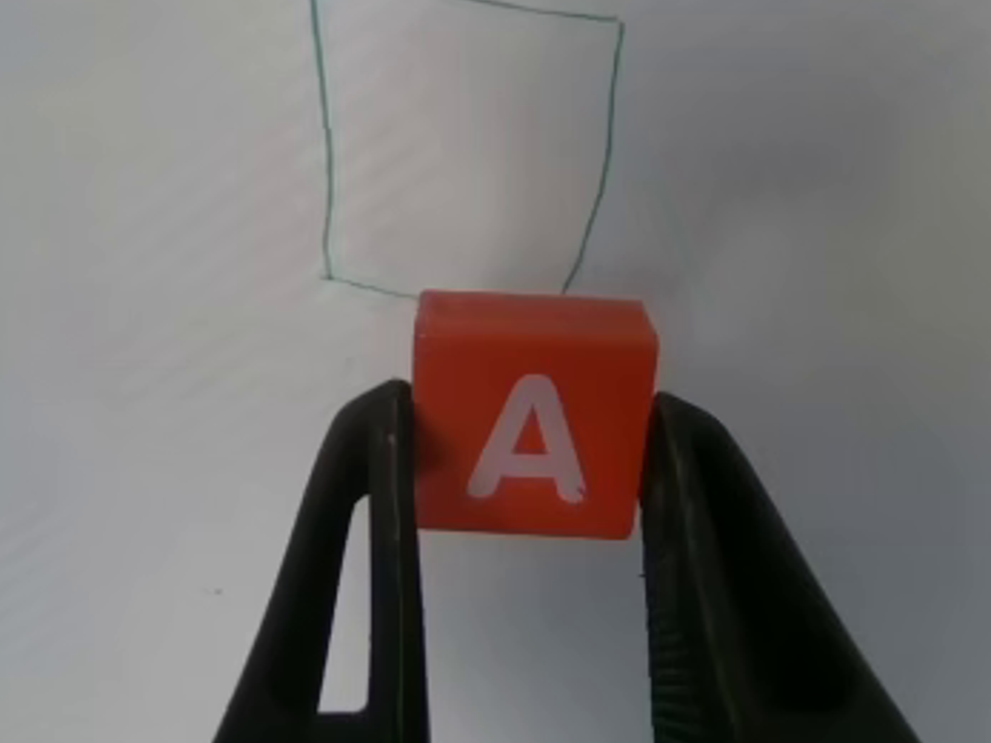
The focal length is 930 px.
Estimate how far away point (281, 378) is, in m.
0.166
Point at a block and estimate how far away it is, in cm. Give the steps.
Pixel: (532, 378)
Opposite edges: (526, 531), (539, 297)
Size in pixels = sqrt((539 - 526)**2 + (531 - 297)**2) = 234 px
Physical size ~ 3.1 cm
Depth = focal length * physical size / size in pixels = 930 * 3.1 / 234 = 12.3 cm
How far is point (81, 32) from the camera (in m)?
0.146
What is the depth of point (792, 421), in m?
0.161
